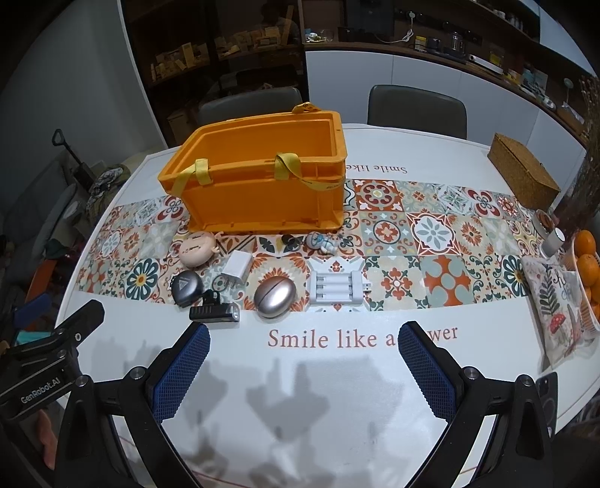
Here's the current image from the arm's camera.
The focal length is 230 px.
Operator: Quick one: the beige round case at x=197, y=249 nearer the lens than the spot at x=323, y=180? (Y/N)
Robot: N
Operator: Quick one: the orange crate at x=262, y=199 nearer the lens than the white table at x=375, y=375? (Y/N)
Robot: N
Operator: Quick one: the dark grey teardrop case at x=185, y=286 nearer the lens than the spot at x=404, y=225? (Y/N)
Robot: Y
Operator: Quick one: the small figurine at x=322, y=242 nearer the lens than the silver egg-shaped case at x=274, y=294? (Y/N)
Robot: N
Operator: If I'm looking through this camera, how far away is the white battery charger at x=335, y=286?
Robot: The depth is 13 in.
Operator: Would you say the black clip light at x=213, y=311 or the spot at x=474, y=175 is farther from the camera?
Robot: The spot at x=474, y=175 is farther.
